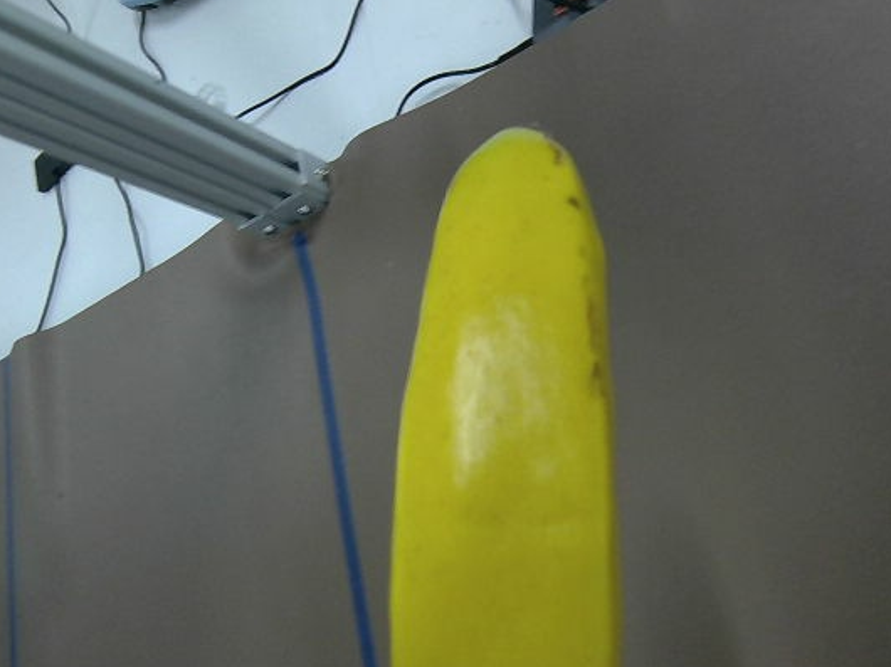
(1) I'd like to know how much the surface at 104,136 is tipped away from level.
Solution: 88 degrees
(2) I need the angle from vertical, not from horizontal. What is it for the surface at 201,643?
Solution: 90 degrees
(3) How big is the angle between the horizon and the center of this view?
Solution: 54 degrees
